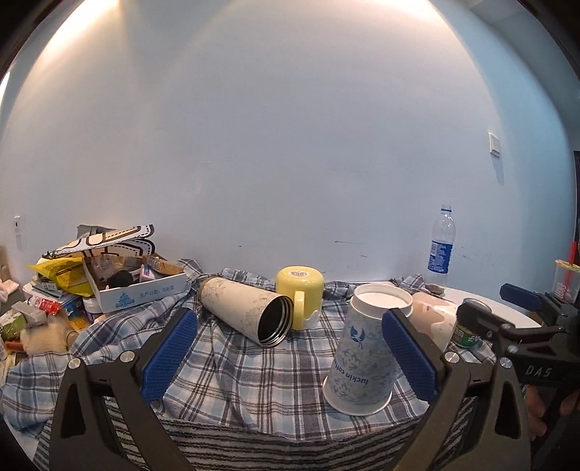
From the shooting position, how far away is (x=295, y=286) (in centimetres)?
35.1

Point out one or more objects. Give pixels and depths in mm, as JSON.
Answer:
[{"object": "yellow mug", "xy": [300, 295], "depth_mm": 336}, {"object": "cream flask", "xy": [247, 312], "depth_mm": 296}, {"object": "blue-patterned paper cup", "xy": [359, 357], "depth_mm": 179}, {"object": "cluttered cardboard box", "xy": [134, 286], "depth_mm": 299}]

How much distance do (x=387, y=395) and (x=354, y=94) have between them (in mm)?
655

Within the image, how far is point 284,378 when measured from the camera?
244 millimetres

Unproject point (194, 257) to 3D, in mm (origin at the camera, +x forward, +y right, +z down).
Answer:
(537, -246, 33)

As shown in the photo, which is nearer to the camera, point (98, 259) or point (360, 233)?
point (98, 259)

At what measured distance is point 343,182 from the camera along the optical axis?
0.540 m

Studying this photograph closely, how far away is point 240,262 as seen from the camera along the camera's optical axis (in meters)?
0.554

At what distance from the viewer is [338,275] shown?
23.22 inches

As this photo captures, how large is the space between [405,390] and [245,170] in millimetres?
536

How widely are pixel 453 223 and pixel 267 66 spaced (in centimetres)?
63.5

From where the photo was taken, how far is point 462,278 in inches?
25.74

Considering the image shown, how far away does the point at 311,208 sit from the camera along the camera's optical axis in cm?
54.6

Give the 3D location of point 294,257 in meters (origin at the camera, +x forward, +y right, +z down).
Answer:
(0.567, 0.012, 0.032)

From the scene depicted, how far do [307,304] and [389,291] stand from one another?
0.177 metres

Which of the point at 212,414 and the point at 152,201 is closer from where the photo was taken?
the point at 212,414

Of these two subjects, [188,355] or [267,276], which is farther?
[267,276]

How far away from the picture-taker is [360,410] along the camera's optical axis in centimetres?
18.2
